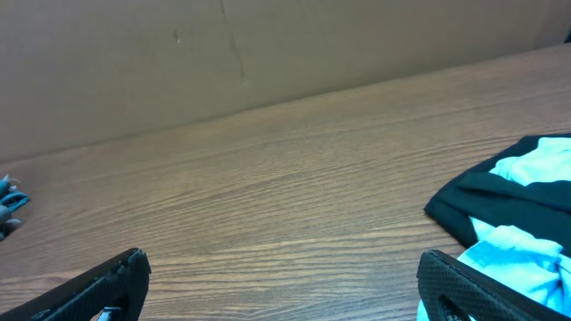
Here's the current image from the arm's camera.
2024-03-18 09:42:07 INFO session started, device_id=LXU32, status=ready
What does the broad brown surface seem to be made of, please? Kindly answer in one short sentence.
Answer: It seems to be made of wood.
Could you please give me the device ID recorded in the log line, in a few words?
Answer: The device ID is LXU32.
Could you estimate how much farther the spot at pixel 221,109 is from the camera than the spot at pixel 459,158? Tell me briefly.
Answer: Depth-wise, the spot at pixel 221,109 exceeds the spot at pixel 459,158 by 276 mm.
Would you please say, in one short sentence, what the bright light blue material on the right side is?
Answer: It looks like crumpled cloth.
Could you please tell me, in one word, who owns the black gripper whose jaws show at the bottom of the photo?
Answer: Unknown
